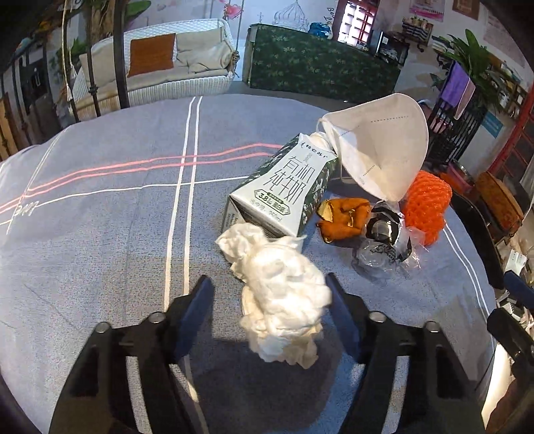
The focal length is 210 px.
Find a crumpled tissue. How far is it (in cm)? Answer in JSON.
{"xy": [283, 293], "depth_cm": 9.1}
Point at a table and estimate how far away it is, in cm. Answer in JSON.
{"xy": [100, 207], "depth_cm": 14.0}
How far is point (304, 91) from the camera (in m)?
1.852
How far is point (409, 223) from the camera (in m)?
0.168
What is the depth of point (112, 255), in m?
0.121
